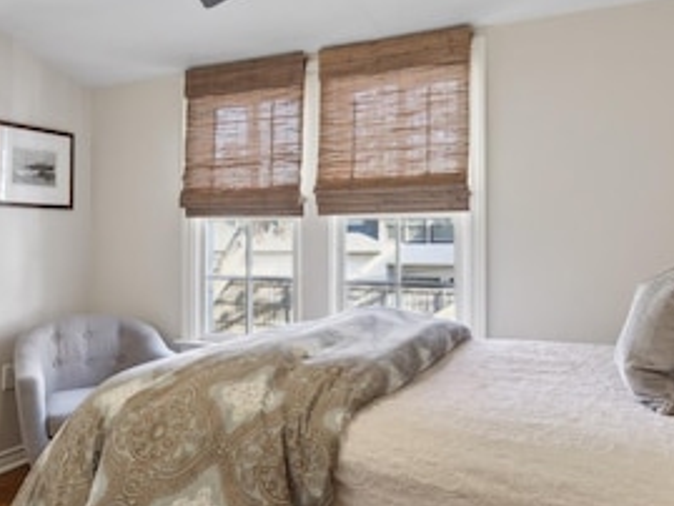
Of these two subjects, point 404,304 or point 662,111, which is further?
point 404,304

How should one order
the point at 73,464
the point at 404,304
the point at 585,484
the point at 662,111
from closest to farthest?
the point at 585,484, the point at 73,464, the point at 662,111, the point at 404,304

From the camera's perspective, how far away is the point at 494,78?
307 cm

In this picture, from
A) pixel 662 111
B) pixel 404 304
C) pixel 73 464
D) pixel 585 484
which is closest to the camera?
pixel 585 484

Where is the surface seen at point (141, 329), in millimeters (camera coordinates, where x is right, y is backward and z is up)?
(-1154, -3624, -442)

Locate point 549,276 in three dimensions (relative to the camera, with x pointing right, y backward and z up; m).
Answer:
(0.93, -2.98, -0.10)

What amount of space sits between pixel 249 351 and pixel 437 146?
173cm

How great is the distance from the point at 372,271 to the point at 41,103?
2.14 m

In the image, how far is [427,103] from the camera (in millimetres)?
3151

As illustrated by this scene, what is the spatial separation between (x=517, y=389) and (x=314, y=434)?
70 cm

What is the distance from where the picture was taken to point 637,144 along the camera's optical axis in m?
2.84

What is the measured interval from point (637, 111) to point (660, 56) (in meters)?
0.24

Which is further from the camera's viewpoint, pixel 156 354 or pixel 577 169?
pixel 156 354

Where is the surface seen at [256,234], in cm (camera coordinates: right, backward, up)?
(-48, -366, 11)

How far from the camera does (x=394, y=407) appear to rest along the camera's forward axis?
1614 mm

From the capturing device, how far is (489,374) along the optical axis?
2.07 metres

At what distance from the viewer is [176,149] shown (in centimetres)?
375

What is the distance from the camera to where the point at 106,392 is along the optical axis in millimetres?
1694

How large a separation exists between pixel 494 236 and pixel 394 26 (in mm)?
1113

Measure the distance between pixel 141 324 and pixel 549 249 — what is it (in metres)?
2.25

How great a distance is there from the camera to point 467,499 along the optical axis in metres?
1.32

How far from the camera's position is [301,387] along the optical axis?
1565mm

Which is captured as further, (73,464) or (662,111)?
(662,111)
